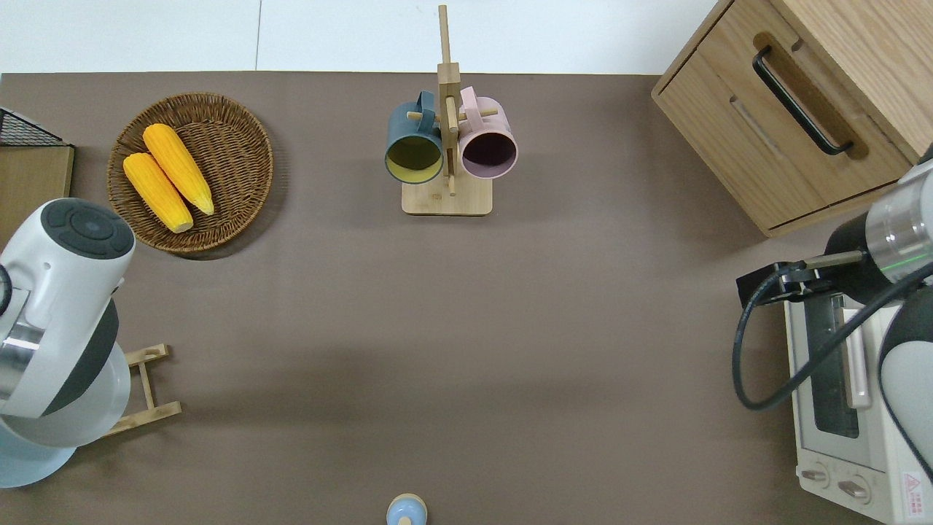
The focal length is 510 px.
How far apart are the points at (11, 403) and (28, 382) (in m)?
0.02
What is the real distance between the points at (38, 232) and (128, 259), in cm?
6.5
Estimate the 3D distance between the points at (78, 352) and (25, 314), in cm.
4.6
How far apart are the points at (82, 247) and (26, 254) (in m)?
0.04
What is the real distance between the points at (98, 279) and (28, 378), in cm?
8.7
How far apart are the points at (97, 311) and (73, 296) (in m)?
0.03
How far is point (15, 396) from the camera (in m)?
0.39
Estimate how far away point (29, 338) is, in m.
0.39
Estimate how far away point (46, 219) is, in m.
0.41
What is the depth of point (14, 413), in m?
0.40
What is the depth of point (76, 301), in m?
0.41
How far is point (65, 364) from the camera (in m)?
0.40
